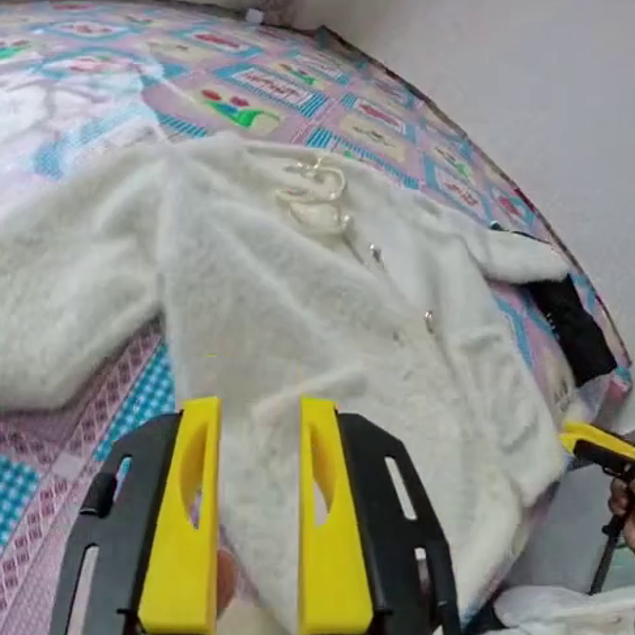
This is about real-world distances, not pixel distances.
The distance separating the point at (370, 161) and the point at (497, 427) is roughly 500mm.
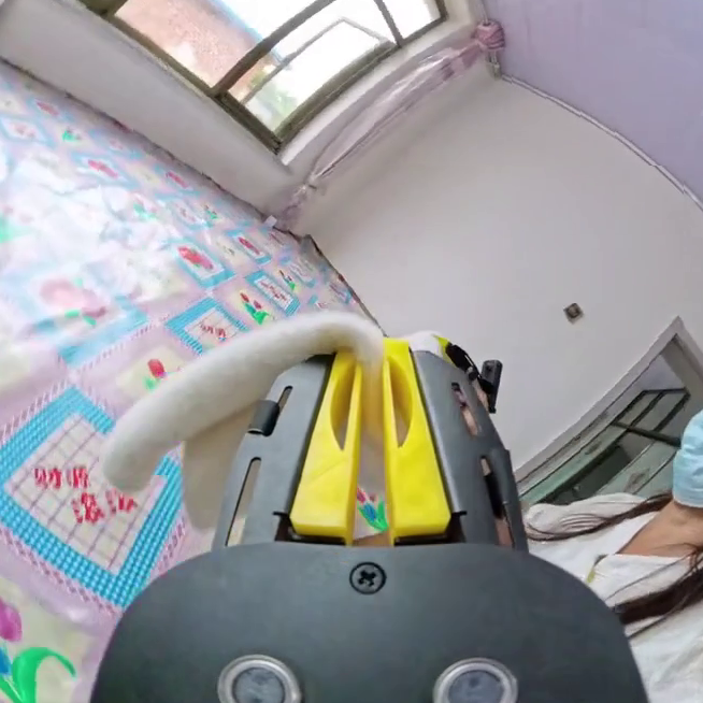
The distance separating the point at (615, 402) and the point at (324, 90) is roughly 2280mm.
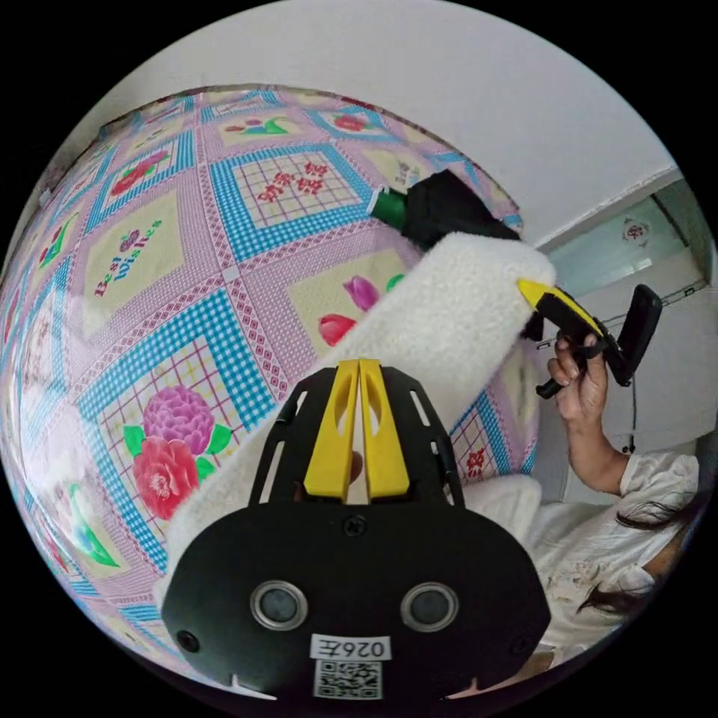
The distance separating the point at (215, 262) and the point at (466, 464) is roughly 372mm.
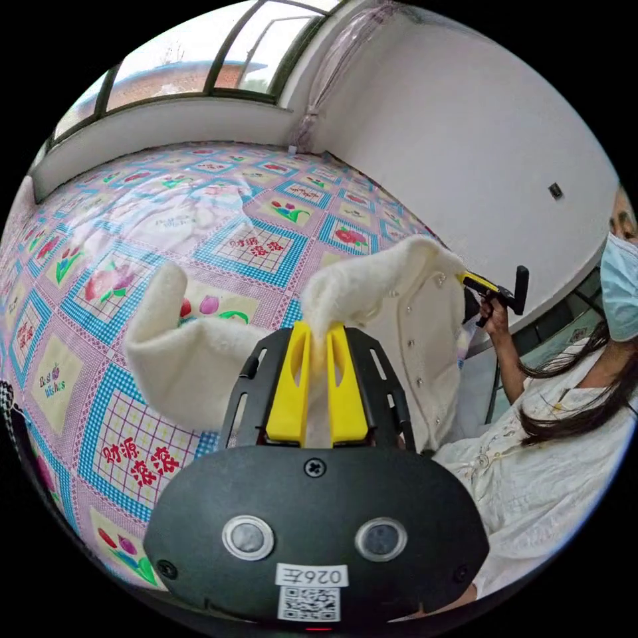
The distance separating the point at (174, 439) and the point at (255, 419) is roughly 253mm.
